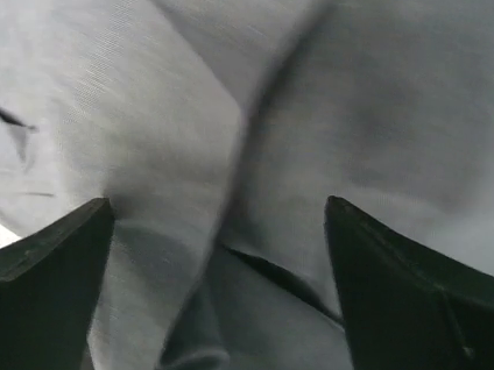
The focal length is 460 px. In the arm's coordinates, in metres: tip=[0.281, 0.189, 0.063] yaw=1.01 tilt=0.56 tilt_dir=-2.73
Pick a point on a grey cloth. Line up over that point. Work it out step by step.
Grey cloth: at (210, 47)
Where the gripper would land: (274, 137)
Gap right in the picture ~ -0.023 m
Gap up in the picture ~ 0.037 m
Picture right, in the arm's axes = (cos(yaw), sin(yaw)) = (cos(1.01), sin(1.01)) = (0.532, 0.847)
Picture up, in the arm's axes = (-sin(yaw), cos(yaw)) = (-0.847, 0.532)
Move = gap right * picture right + gap up * picture up = -0.023 * (0.532, 0.847) + 0.037 * (-0.847, 0.532) = (-0.044, 0.000) m
Goal = tip + move = (0.281, 0.189) + (-0.044, 0.000) = (0.237, 0.189) m
Length of the move = sqrt((-0.044)**2 + 0.000**2) = 0.044 m
Lined up before the move (within 0.02 m)? 0.044 >= 0.02, so no
